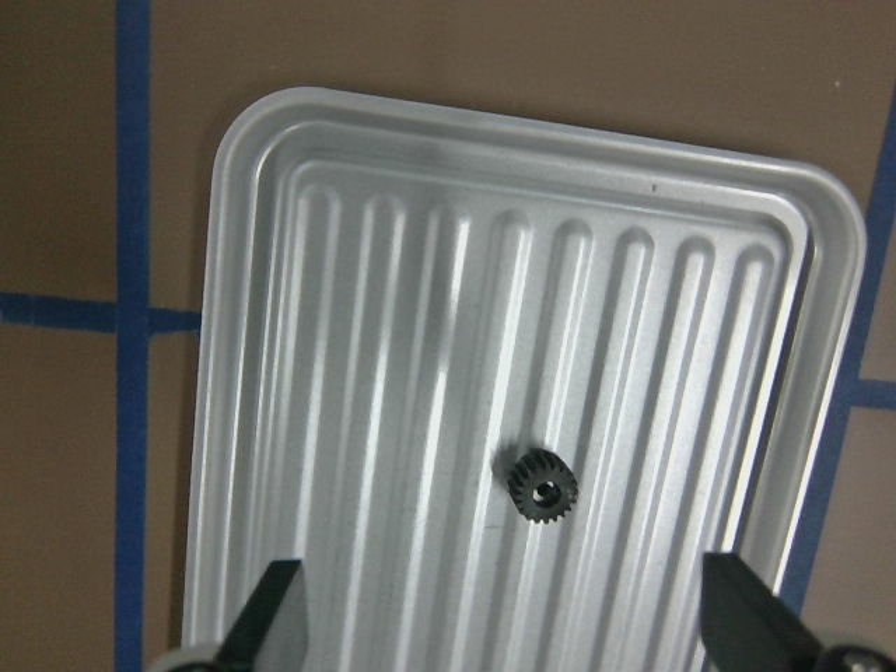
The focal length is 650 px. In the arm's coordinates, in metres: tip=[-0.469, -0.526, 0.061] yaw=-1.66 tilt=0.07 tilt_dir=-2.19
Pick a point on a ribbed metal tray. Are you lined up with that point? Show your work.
Ribbed metal tray: pixel (450, 290)
Where the gripper would land: (475, 480)
Gap right in the picture ≈ -0.008 m
Gap up in the picture ≈ 0.065 m
Picture right, in the arm's axes = (cos(yaw), sin(yaw)) = (cos(-1.66), sin(-1.66)) = (-0.089, -0.996)
Picture up, in the arm's axes = (-sin(yaw), cos(yaw)) = (0.996, -0.089)
Move = gap right × picture right + gap up × picture up = -0.008 × (-0.089, -0.996) + 0.065 × (0.996, -0.089) = (0.065, 0.002) m
Target = tip + move = (-0.469, -0.526) + (0.065, 0.002) = (-0.404, -0.524) m
Length of the move = √(0.065² + 0.002²) = 0.065 m
Lined up (within 0.02 m)? 0.065 ≥ 0.02, so no
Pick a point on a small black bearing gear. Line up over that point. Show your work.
Small black bearing gear: pixel (542, 486)
Where the gripper would land: (475, 480)
Gap right in the picture ≈ 0.021 m
Gap up in the picture ≈ 0.000 m
Picture right, in the arm's axes = (cos(yaw), sin(yaw)) = (cos(-1.66), sin(-1.66)) = (-0.089, -0.996)
Picture up, in the arm's axes = (-sin(yaw), cos(yaw)) = (0.996, -0.089)
Move = gap right × picture right + gap up × picture up = 0.021 × (-0.089, -0.996) + 0.000 × (0.996, -0.089) = (-0.002, -0.021) m
Target = tip + move = (-0.469, -0.526) + (-0.002, -0.021) = (-0.471, -0.547) m
Length of the move = √((-0.002)² + (-0.021)²) = 0.021 m
Lined up before moving (within 0.02 m)? 0.021 ≥ 0.02, so no
